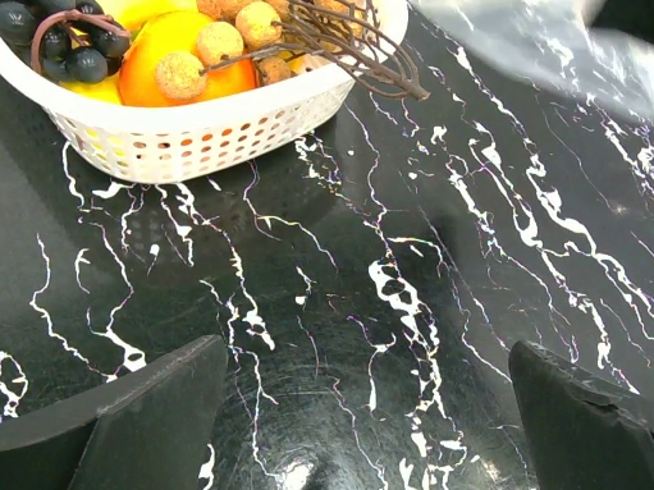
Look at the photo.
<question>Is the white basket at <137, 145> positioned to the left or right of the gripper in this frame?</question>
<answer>left</answer>
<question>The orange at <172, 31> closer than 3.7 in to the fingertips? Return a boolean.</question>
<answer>False</answer>
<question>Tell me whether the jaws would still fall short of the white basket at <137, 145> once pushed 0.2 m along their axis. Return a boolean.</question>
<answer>False</answer>
